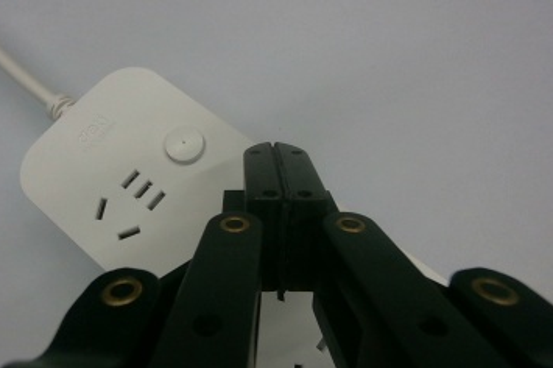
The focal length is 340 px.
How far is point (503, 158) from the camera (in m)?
0.15
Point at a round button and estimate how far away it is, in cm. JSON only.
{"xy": [184, 139], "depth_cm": 12.3}
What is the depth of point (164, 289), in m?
0.06
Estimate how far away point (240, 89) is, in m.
0.17
